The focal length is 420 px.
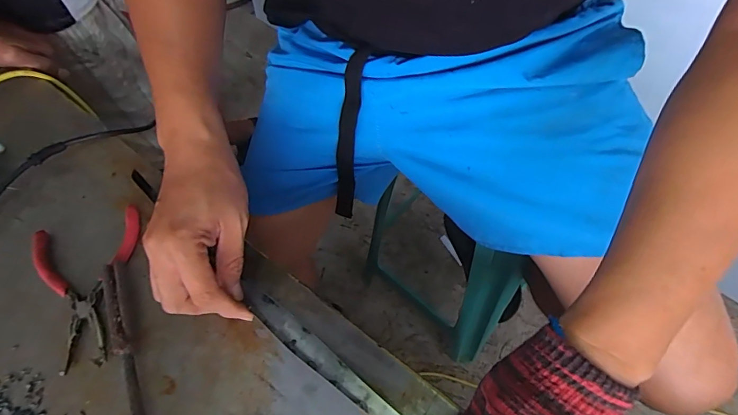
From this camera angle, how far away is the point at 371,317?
3.698 ft

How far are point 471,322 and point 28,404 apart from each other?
70.5cm

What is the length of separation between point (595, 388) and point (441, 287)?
0.902 meters

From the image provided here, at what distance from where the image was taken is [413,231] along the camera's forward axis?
4.041ft

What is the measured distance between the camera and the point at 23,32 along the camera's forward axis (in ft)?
1.848

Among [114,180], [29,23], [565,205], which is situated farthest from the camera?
[29,23]

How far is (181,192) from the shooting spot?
316mm

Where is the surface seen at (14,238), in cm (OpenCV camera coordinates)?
(-36.0, 3.2, 42.4)

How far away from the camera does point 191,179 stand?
31.7cm

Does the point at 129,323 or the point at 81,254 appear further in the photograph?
the point at 81,254

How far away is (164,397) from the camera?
0.354 meters

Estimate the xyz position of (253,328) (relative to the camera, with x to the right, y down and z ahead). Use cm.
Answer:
(-10.4, 10.9, 37.4)

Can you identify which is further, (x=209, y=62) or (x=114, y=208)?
(x=114, y=208)

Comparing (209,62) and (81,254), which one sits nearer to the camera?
(209,62)

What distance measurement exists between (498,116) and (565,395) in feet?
0.869

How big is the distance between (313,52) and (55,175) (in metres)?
0.314

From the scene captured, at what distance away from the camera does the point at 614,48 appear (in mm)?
373

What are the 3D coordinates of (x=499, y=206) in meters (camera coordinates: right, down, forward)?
(0.136, -0.001, 0.435)

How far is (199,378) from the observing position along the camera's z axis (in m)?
0.358

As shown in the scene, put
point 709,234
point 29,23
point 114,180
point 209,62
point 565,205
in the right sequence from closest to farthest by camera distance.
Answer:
point 709,234, point 209,62, point 565,205, point 114,180, point 29,23

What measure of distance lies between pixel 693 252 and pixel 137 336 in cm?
42.1

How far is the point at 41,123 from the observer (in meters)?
0.513

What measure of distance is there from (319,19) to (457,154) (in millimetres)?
207
